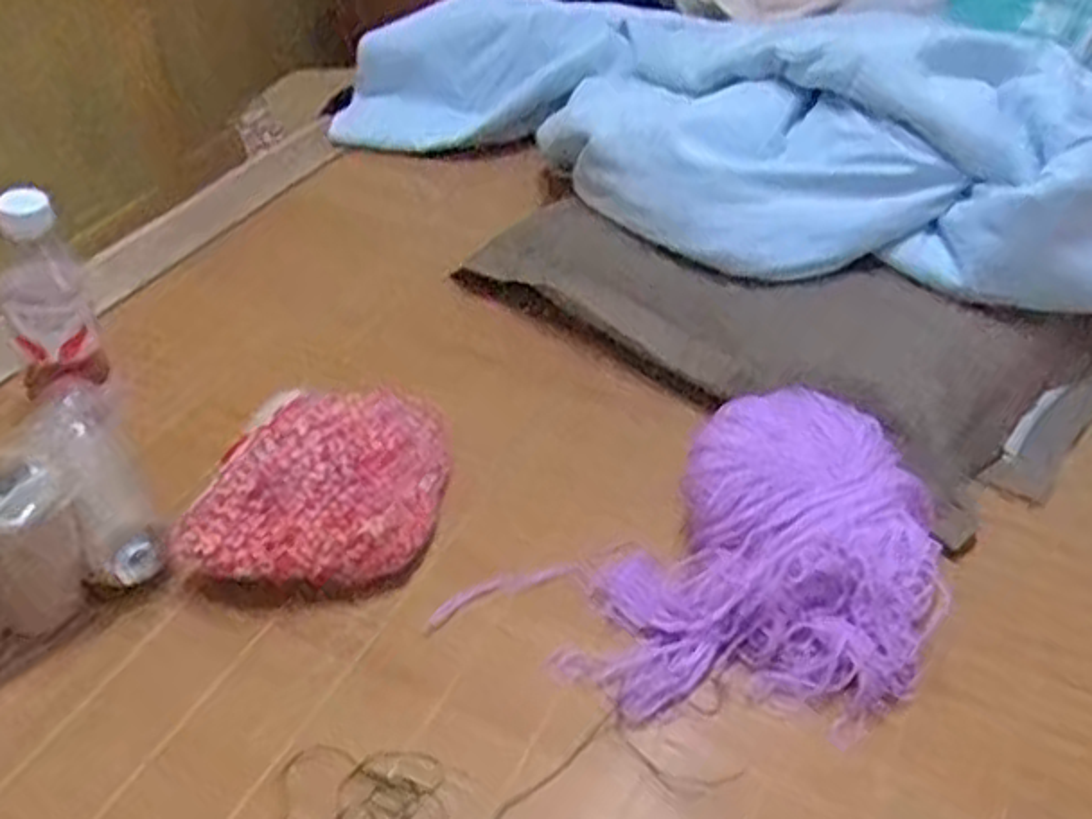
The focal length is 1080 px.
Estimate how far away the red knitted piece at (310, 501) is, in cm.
68.6
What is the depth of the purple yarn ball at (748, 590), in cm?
63.3
